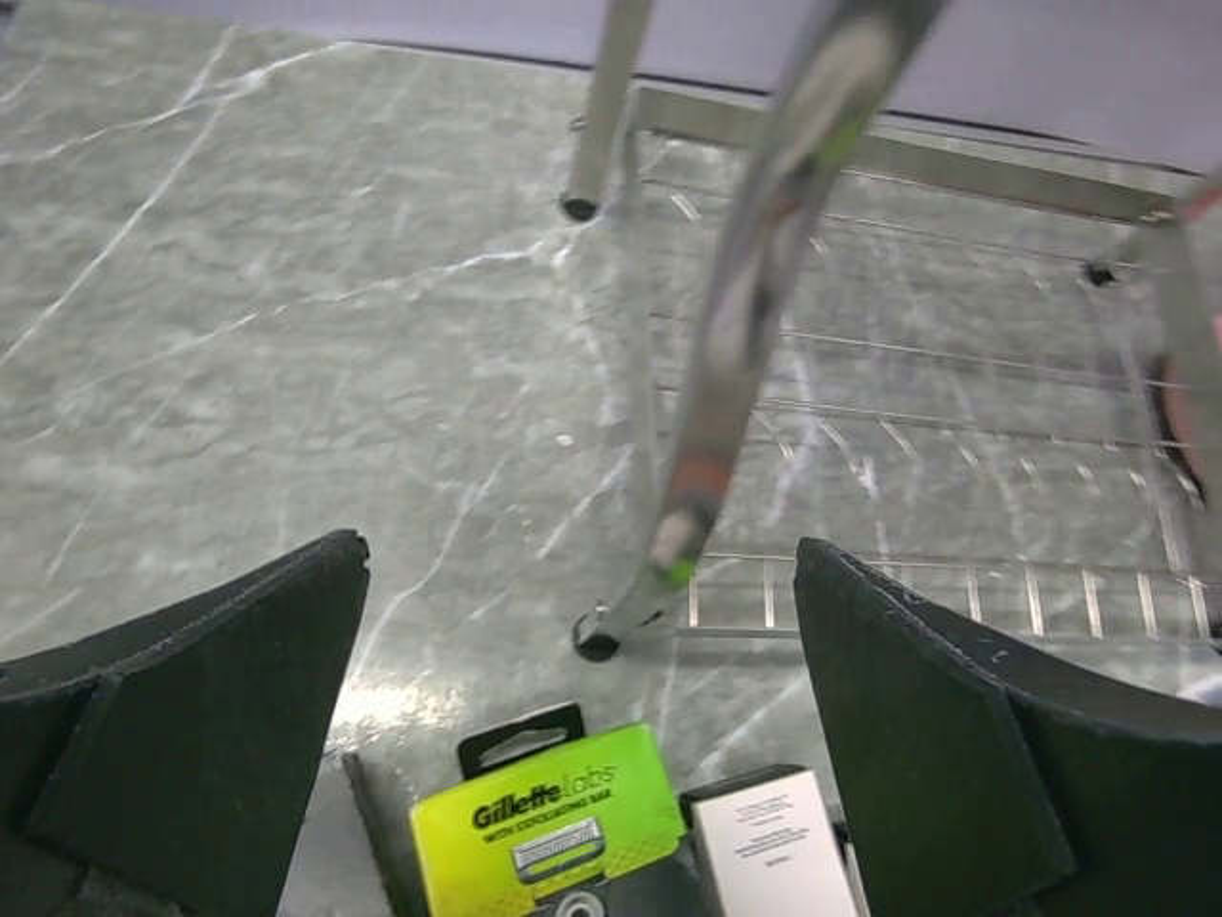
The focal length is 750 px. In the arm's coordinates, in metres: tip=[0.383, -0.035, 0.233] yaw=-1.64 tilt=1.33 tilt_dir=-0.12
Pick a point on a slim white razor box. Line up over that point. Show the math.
Slim white razor box: pixel (766, 845)
Where the gripper would land: (495, 701)
Offset right in the image ≈ 0.114 m
Offset up in the image ≈ -0.057 m
Image right, in the arm's axes = (cos(yaw), sin(yaw)) = (cos(-1.64), sin(-1.64)) = (-0.069, -0.998)
Image up, in the arm's axes = (-sin(yaw), cos(yaw)) = (0.998, -0.069)
Move = offset right × image right + offset up × image up = 0.114 × (-0.069, -0.998) + (-0.057) × (0.998, -0.069) = (-0.065, -0.110) m
Target = tip + move = (0.383, -0.035) + (-0.065, -0.110) = (0.318, -0.145) m
Distance to move = √((-0.065)² + (-0.110)²) = 0.128 m
Lined up before moving (within 0.02 m)? 0.128 ≥ 0.02, so no
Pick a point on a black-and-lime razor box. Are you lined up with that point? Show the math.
Black-and-lime razor box: pixel (579, 812)
Where the gripper would land: (495, 701)
Offset right in the image ≈ 0.031 m
Offset up in the image ≈ -0.046 m
Image right, in the arm's axes = (cos(yaw), sin(yaw)) = (cos(-1.64), sin(-1.64)) = (-0.069, -0.998)
Image up, in the arm's axes = (-sin(yaw), cos(yaw)) = (0.998, -0.069)
Move = offset right × image right + offset up × image up = 0.031 × (-0.069, -0.998) + (-0.046) × (0.998, -0.069) = (-0.048, -0.028) m
Target = tip + move = (0.383, -0.035) + (-0.048, -0.028) = (0.335, -0.063) m
Distance to move = √((-0.048)² + (-0.028)²) = 0.056 m
Lined up (within 0.02 m)? 0.056 ≥ 0.02, so no
